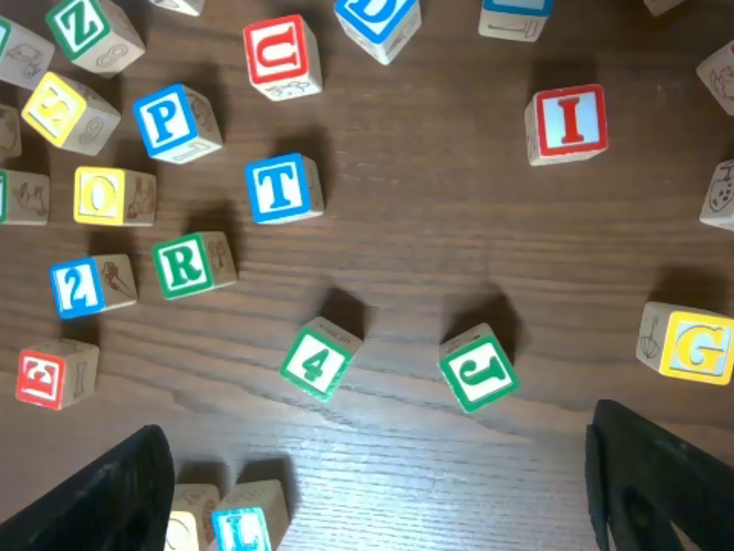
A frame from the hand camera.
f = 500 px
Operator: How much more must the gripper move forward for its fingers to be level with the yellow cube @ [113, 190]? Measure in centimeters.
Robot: 18.3 cm.
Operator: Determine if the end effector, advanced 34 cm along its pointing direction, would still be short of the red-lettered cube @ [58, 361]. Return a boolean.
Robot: False
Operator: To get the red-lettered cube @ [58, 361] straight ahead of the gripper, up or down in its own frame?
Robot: Down.
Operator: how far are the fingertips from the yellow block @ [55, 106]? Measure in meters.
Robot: 0.267 m.
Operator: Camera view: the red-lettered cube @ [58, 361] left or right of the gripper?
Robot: Left.
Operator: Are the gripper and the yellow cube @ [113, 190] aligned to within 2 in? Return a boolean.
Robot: False
